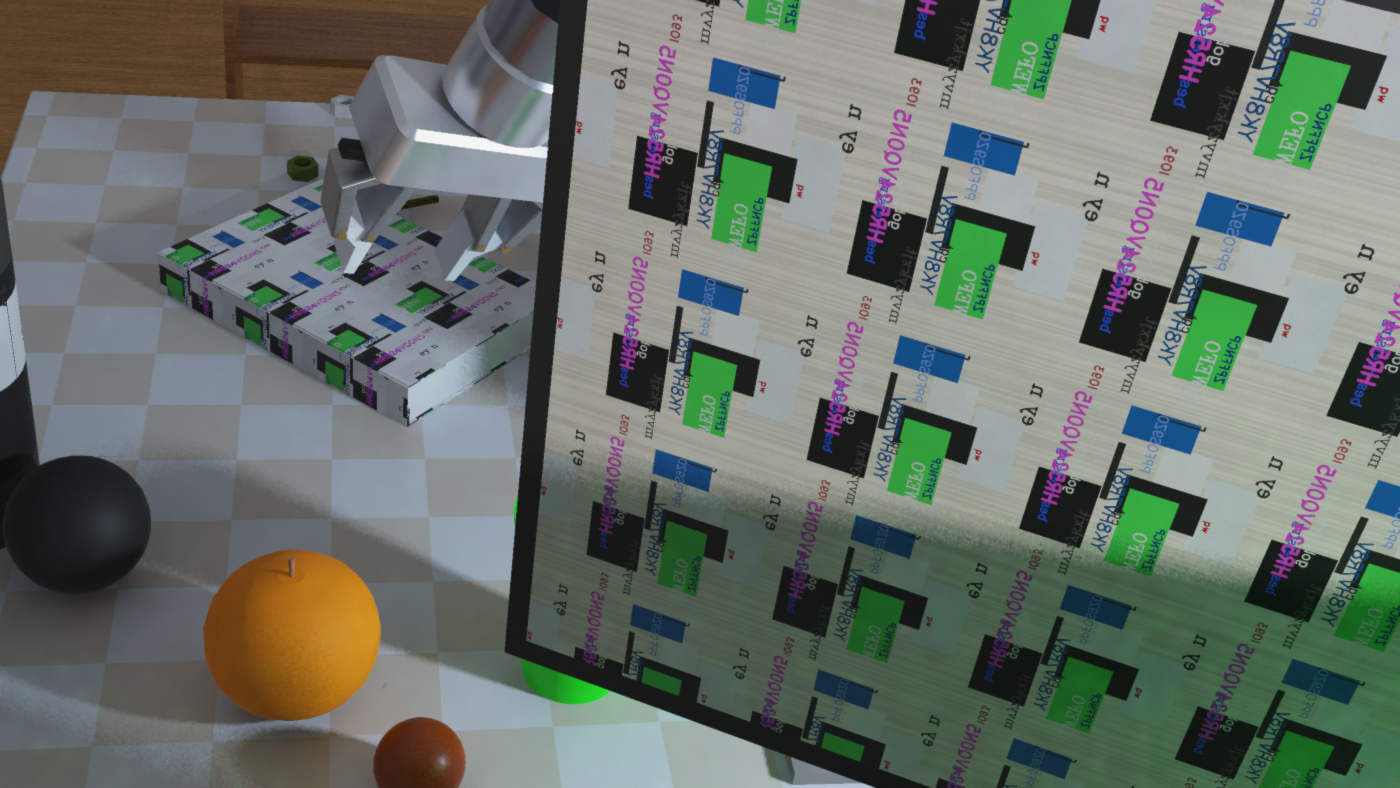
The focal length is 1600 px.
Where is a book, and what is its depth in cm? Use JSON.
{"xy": [361, 318], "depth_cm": 95.6}
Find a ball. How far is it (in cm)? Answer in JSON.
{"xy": [419, 756], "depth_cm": 67.9}
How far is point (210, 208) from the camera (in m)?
1.09
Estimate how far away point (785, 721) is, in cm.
60.0
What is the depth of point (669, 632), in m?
0.60
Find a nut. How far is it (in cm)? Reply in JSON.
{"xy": [341, 106], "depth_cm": 122.1}
